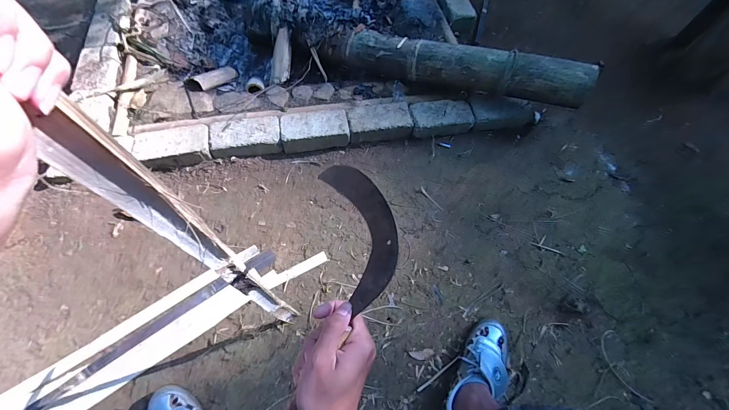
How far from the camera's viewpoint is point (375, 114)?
3.350 ft

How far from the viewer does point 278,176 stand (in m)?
0.98

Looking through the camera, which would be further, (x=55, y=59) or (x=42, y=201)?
(x=42, y=201)

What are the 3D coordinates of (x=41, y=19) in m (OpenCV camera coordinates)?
(-1.271, -0.731, 1.247)

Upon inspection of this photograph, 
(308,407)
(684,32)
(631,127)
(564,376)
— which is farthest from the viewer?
(684,32)

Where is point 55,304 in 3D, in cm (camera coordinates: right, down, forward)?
(-74.8, 24.0, 76.7)

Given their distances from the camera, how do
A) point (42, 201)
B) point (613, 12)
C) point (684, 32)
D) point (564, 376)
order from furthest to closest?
point (613, 12) → point (684, 32) → point (42, 201) → point (564, 376)

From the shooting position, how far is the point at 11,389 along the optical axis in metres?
0.67

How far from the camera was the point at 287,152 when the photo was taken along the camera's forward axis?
0.99 meters

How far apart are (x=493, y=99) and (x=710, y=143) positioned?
79.1cm

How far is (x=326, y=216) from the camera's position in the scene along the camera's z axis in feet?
3.03

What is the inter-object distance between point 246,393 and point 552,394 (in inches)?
26.95

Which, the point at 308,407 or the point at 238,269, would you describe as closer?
the point at 308,407

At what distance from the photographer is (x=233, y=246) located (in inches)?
34.41

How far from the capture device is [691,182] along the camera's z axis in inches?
42.05

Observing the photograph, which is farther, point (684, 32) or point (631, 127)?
point (684, 32)

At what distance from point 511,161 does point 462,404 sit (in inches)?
29.41

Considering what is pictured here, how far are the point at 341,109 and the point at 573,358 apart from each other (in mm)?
923

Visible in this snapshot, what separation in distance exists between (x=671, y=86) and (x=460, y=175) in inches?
36.42

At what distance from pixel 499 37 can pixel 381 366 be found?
1337 millimetres

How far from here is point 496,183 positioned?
1001mm

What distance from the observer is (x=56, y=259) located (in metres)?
0.81

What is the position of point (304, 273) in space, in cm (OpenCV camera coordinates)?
(-15.9, 18.2, 83.5)
